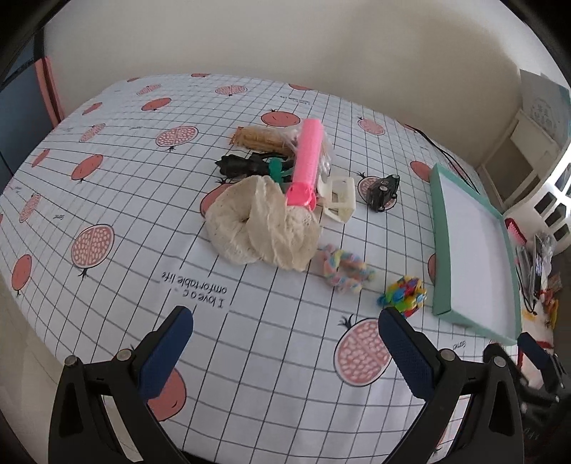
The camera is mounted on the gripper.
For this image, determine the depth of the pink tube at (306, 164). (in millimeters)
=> 216 millimeters.
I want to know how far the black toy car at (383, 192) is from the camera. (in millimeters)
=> 244 millimeters.
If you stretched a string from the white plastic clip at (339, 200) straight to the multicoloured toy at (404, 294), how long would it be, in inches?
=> 4.8 inches.
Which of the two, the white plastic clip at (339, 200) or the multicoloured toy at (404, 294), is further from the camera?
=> The white plastic clip.
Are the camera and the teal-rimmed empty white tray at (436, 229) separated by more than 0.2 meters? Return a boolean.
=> True
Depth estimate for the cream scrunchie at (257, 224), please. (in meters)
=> 0.177 meters.
